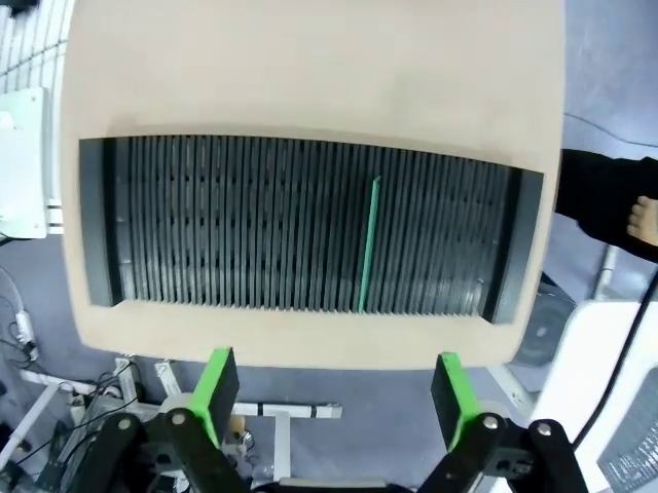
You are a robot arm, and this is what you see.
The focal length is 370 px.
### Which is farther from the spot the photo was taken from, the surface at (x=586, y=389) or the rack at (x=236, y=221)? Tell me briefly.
It's the surface at (x=586, y=389).

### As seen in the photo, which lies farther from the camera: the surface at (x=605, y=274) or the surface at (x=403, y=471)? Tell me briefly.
That would be the surface at (x=403, y=471).

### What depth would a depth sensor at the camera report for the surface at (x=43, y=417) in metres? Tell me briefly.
About 1.52 m from the camera.

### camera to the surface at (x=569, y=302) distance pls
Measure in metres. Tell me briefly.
Depth: 0.96 m.

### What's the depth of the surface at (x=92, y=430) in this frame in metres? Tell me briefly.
About 1.24 m.

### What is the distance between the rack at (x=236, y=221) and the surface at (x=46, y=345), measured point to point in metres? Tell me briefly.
About 1.76 m.

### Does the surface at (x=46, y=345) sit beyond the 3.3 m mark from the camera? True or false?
false

